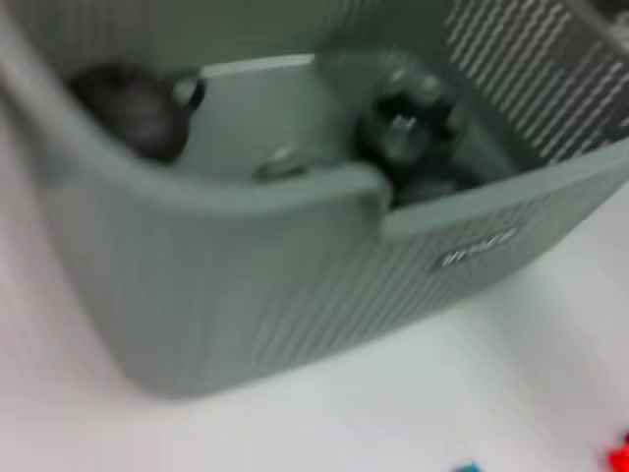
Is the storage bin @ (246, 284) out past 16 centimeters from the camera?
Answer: Yes.
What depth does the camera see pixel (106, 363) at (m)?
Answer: The camera is 0.321 meters from pixel (106, 363).
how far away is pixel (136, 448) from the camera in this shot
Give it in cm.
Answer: About 29.9 centimeters.
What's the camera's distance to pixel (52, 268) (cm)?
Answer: Approximately 34.6 centimeters.
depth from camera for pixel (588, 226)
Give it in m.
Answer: 0.483 meters from the camera.
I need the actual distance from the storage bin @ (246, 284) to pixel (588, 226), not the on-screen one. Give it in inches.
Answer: Best guess: 14.4 inches.
